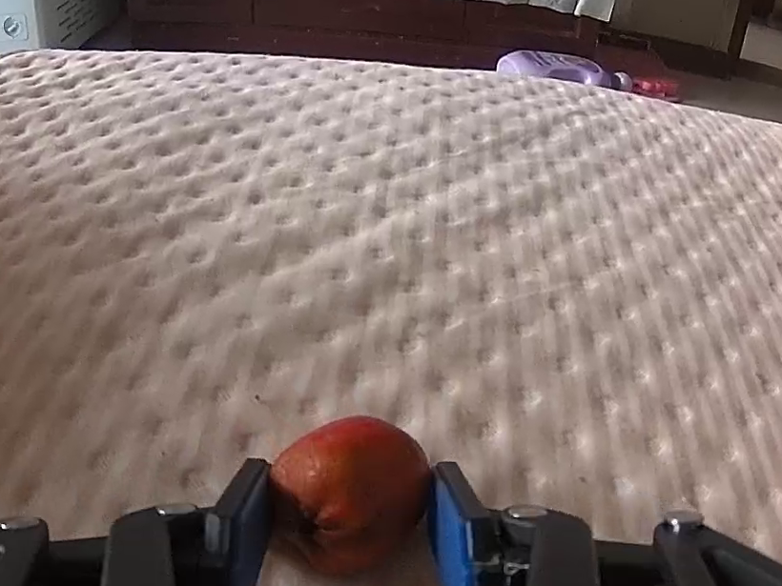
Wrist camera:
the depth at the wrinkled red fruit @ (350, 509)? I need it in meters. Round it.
It's roughly 0.13 meters from the lens.
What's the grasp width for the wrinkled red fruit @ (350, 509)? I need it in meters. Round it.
It's about 0.03 meters across.
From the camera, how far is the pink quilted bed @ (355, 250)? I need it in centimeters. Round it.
The depth is 25 centimeters.
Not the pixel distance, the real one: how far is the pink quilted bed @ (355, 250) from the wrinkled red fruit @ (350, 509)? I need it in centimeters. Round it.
Around 13 centimeters, point to point.
